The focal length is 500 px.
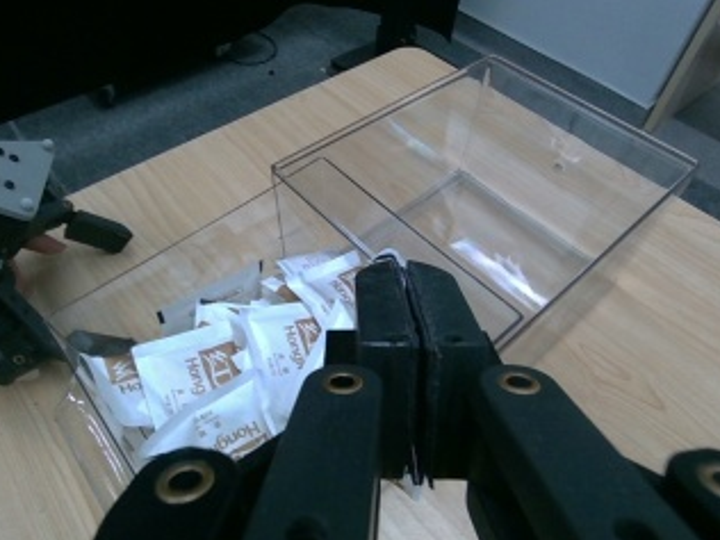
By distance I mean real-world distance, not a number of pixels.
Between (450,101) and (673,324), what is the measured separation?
8.72 inches

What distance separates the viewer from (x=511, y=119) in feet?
1.193

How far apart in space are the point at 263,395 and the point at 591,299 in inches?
9.84

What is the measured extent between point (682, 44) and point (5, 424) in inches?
64.01

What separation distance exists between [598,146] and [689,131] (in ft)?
4.766

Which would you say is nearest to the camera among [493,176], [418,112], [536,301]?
[418,112]

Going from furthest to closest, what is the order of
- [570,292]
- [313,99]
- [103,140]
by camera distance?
1. [103,140]
2. [313,99]
3. [570,292]

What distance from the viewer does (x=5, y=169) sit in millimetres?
245

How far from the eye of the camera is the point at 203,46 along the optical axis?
4.901 feet

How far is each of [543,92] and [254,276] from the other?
0.226 m

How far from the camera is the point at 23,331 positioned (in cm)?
26.5

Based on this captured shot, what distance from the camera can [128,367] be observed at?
25.2 centimetres

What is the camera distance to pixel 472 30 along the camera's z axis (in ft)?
5.867

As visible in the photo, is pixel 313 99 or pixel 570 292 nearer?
pixel 570 292

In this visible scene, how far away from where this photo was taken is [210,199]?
0.407 metres

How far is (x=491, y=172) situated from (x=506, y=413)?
0.375 metres

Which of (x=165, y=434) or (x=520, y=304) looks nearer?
(x=165, y=434)

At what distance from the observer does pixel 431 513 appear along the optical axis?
267 millimetres

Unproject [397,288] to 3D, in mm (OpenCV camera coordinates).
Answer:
(8, 4, 100)

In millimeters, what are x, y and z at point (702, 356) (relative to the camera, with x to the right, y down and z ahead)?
(230, 58, 331)

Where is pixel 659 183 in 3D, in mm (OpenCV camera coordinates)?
(183, -53, 302)

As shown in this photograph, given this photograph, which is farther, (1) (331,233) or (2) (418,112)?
(2) (418,112)

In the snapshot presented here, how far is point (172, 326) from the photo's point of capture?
0.898 ft
